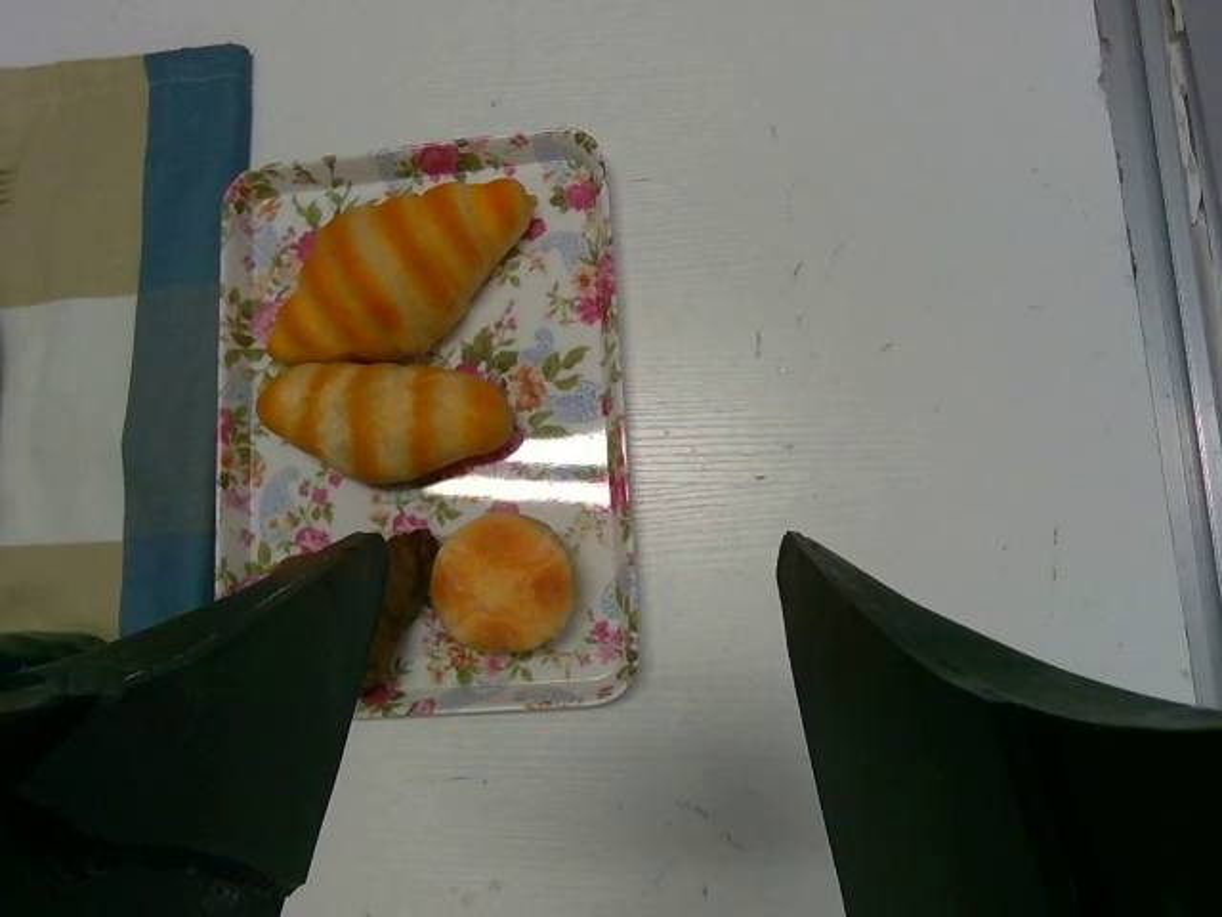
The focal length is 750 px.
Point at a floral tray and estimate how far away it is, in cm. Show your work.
Position in the image: (537, 333)
Endpoints: (397, 149), (435, 713)
Span in the image = sqrt((435 - 397)^2 + (713 - 149)^2) = 565 px
Physical span ≈ 29.8 cm
Depth = focal length * physical span / span in the image = 750 * 29.8 / 565 = 39.6 cm
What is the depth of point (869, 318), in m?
0.379
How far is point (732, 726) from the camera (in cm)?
35.6
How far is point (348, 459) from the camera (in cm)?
36.2
